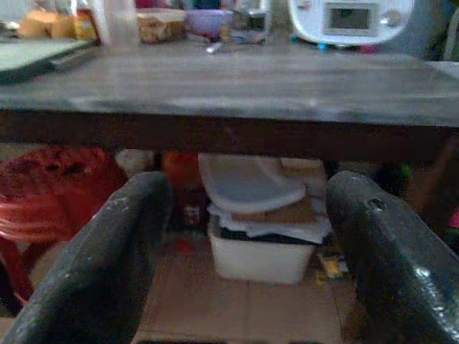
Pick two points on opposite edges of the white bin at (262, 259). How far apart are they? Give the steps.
Real span ≈ 29.4 cm
Opposite edges: (212, 244), (304, 272)
Span in the image = sqrt((304 - 212)^2 + (272 - 244)^2) = 96 px
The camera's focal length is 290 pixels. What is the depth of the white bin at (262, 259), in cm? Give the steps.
Distance = focal length * real span / span in the image = 290 * 29.4 / 96 = 88.8 cm
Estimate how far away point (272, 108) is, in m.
0.371
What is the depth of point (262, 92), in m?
0.406
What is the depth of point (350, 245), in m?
0.084
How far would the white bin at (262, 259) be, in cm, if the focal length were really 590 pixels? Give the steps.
Distance = focal length * real span / span in the image = 590 * 29.4 / 96 = 180.7 cm
